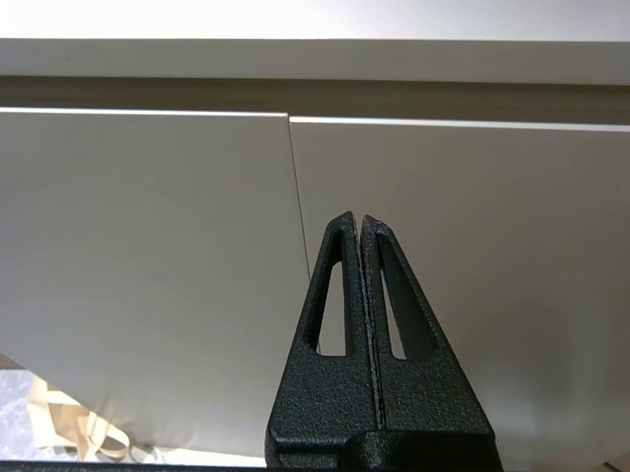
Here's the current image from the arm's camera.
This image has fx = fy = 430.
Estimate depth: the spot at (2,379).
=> ~1103 mm
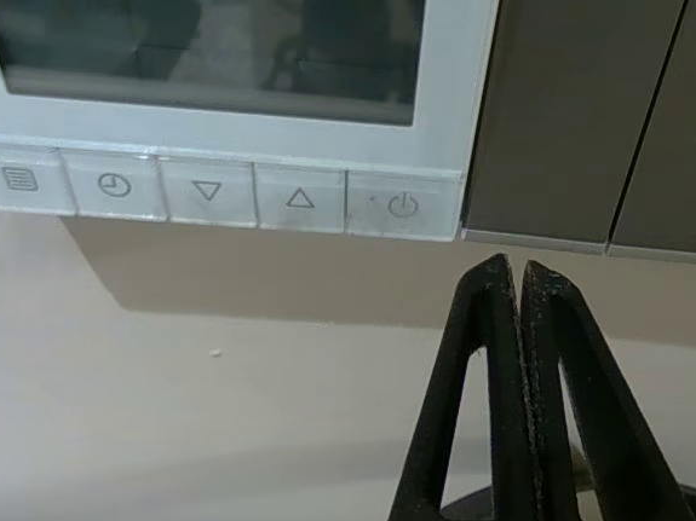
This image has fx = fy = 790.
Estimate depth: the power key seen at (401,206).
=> ~143 mm
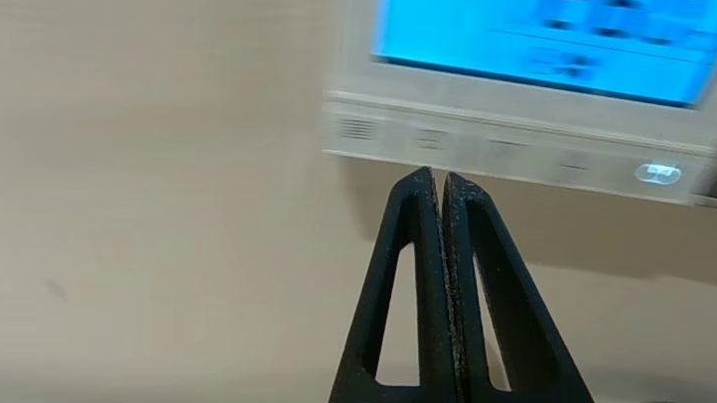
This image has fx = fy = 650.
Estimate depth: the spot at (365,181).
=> ~171 mm
